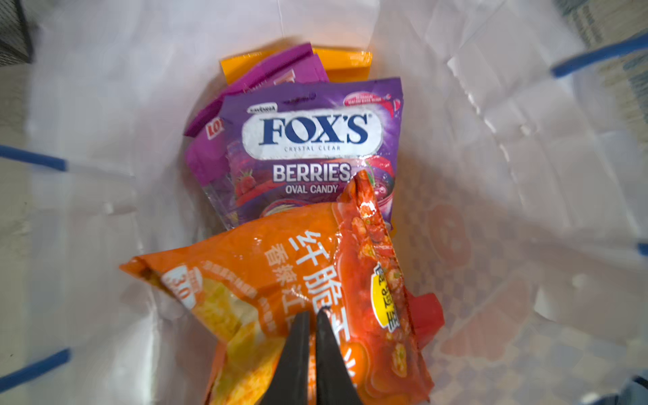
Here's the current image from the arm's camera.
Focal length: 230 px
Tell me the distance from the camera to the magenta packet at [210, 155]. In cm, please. 17.4 centimeters.
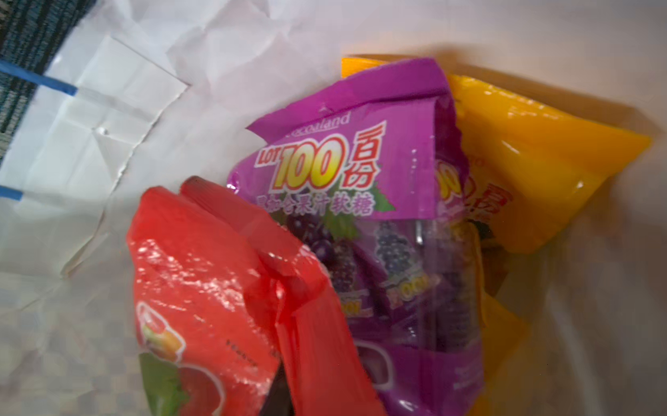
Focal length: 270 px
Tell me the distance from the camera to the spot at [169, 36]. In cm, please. 12.5 centimeters.
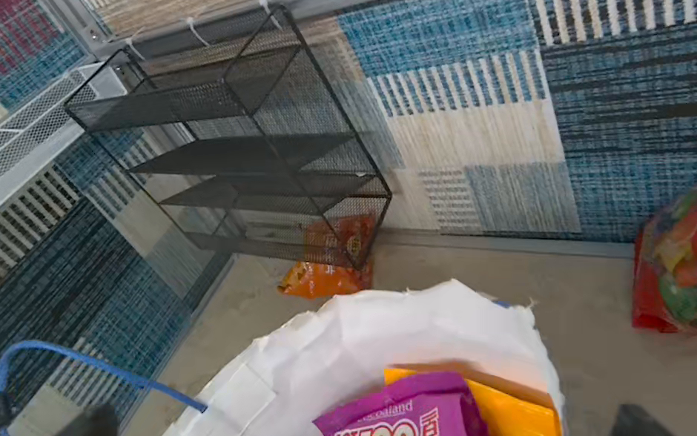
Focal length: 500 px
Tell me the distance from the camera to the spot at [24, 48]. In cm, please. 70.7 centimeters.
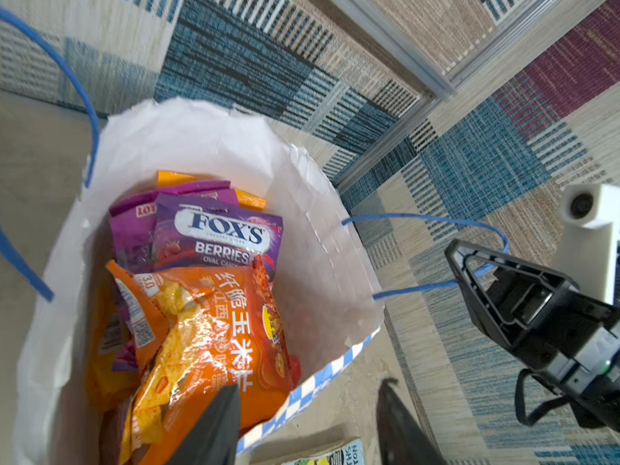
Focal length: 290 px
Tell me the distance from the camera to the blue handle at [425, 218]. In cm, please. 73.4 centimeters.
